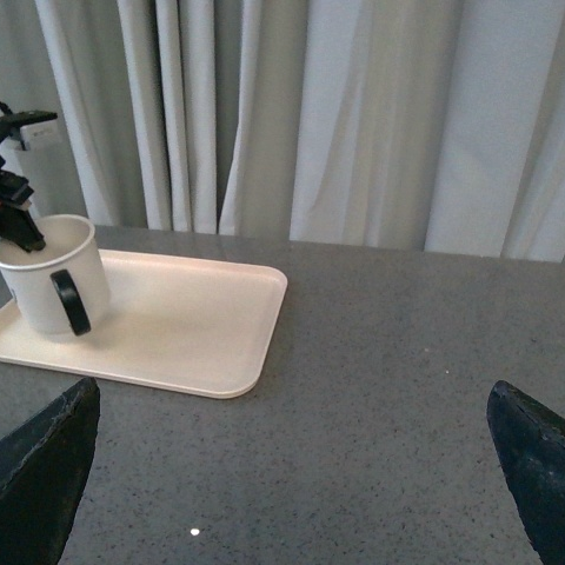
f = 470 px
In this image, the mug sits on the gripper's left.
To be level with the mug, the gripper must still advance 11.2 inches.
